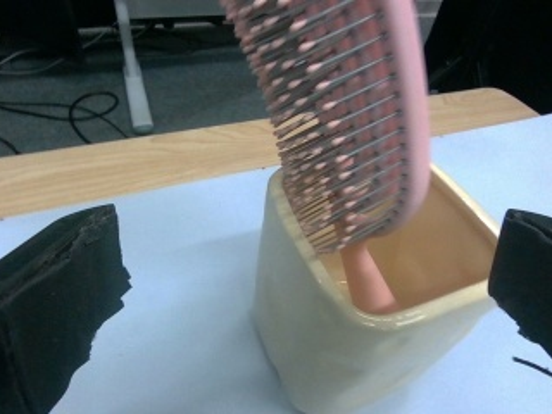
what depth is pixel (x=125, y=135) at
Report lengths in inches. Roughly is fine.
52 inches or so.
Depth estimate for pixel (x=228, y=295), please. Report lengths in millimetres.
Its depth is about 239 millimetres.
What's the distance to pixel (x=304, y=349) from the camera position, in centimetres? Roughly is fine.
It's about 15 centimetres away.
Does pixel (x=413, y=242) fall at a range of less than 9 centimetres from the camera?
No.
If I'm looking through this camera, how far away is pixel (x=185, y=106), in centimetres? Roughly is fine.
147 centimetres, roughly.
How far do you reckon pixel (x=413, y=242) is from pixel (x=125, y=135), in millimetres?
Best guess: 1299 millimetres.
